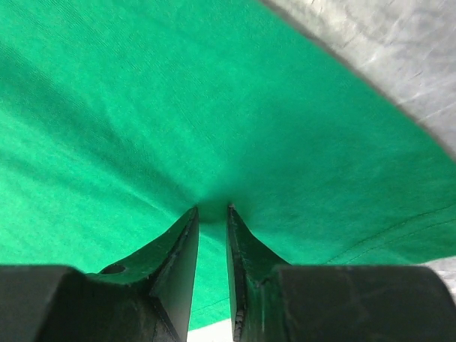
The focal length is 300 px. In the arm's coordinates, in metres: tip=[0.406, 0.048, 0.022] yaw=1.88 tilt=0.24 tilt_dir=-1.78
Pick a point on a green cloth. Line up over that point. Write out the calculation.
Green cloth: pixel (127, 112)
Spot straight below the gripper: (213, 209)
Error right in the picture ≈ -0.036 m
Error up in the picture ≈ 0.050 m
Picture right, in the arm's axes = (cos(yaw), sin(yaw)) = (cos(1.88), sin(1.88)) = (-0.304, 0.953)
Picture up, in the arm's axes = (-sin(yaw), cos(yaw)) = (-0.953, -0.304)
Move = error right * picture right + error up * picture up = -0.036 * (-0.304, 0.953) + 0.050 * (-0.953, -0.304) = (-0.037, -0.050) m
New position = tip + move = (0.406, 0.048) + (-0.037, -0.050) = (0.369, -0.002) m
Length of the move = sqrt((-0.037)^2 + (-0.050)^2) = 0.062 m
Lined up before the move (within 0.02 m)? 0.062 >= 0.02, so no
